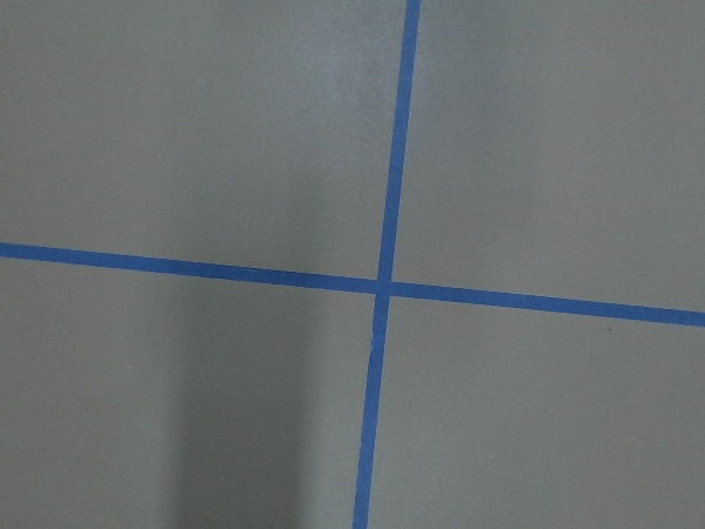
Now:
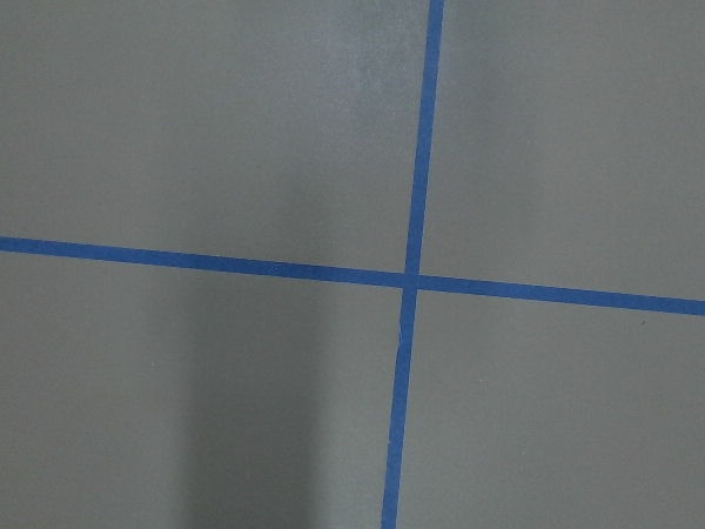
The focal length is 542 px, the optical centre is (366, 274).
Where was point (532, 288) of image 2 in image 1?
[502, 295]
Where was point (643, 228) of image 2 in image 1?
[611, 238]
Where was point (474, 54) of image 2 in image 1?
[447, 67]
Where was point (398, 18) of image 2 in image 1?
[374, 31]
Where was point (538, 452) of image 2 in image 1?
[507, 455]
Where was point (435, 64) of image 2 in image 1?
[409, 76]
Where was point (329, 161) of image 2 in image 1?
[305, 170]
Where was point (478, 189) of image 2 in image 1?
[451, 199]
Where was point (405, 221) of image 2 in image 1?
[379, 229]
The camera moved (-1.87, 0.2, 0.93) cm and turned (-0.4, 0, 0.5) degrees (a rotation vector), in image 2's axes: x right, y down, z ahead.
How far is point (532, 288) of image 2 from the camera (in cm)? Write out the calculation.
Same point in image 1: (502, 295)
Lens distortion: small
Corrected for the turn = (502, 295) rotated by (0.4, 0, -0.5) degrees = (502, 290)
Disparity in x = 502 - 532 = -30 px
Pixels from centre = 502 - 366 = 136 px
Depth = (focal length * move right - pixels from centre * move ahead) / disparity = (542 * (-1.87) - 136 * 0.93) / (-30) = (-1013.54 - 126.48) / (-30) = -1140.02 / (-30) = 38.0 cm
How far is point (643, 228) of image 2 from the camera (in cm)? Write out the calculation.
Same point in image 1: (611, 238)
Lens distortion: small
Corrected for the turn = (611, 238) rotated by (0.4, 0, -0.5) degrees = (611, 232)
Disparity in x = 611 - 643 = -32 px
Pixels from centre = 611 - 366 = 245 px
Depth = (focal length * move right - pixels from centre * move ahead) / disparity = (542 * (-1.87) - 245 * 0.93) / (-32) = (-1013.54 - 227.85) / (-32) = -1241.39 / (-32) = 38.8 cm
